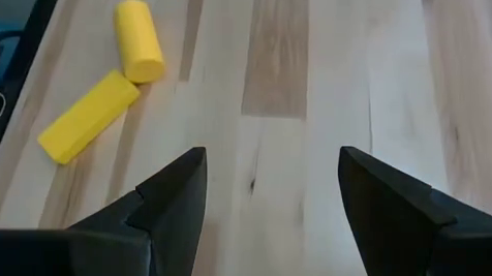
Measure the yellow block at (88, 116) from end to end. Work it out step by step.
Real size ~ 7.3 cm
Edges: (49, 153), (127, 81)
Size in the image = sqrt((127 - 49)**2 + (153 - 81)**2) = 106 px
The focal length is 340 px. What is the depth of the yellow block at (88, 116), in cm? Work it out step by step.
Depth = focal length * real size / size in the image = 340 * 7.3 / 106 = 23.4 cm
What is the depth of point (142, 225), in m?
0.06
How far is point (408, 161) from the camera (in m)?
0.21
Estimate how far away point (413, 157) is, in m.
0.21
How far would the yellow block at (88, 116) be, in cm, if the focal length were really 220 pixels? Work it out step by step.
Depth = focal length * real size / size in the image = 220 * 7.3 / 106 = 15.2 cm
